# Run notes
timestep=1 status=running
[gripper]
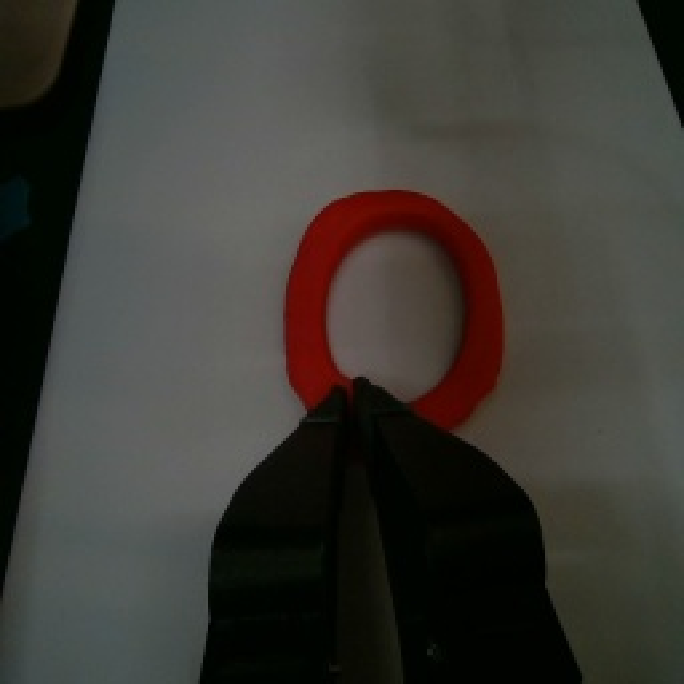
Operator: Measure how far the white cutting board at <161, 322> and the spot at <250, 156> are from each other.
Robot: 6.3 centimeters
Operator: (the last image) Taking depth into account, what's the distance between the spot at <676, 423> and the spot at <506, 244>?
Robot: 7.6 centimeters
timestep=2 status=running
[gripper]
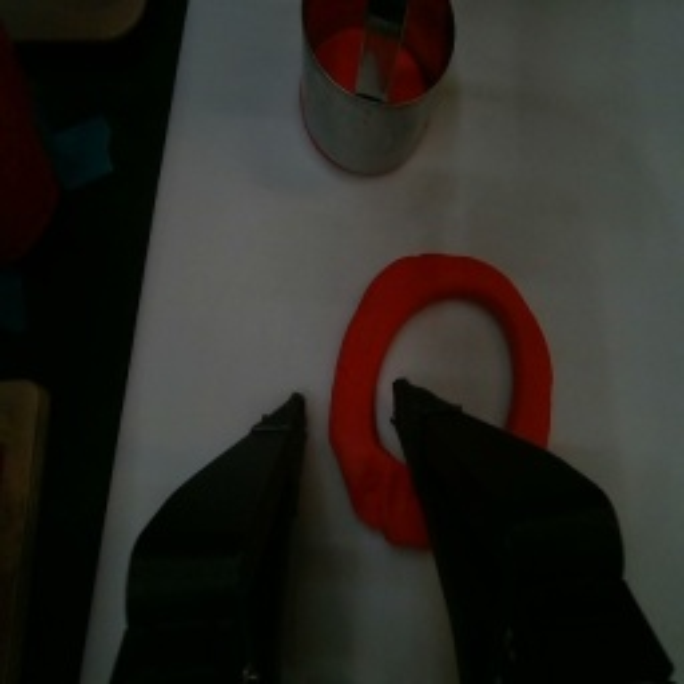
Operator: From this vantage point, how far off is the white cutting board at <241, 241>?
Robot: 15.4 centimeters
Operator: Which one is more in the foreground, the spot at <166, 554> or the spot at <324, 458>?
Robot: the spot at <166, 554>
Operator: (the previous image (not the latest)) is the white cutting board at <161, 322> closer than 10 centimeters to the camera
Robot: no
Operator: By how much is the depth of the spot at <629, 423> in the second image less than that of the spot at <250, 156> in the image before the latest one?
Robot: 2.6 centimeters
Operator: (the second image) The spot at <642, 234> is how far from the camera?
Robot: 16.6 centimeters
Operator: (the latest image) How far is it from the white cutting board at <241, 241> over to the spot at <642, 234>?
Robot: 15.8 centimeters
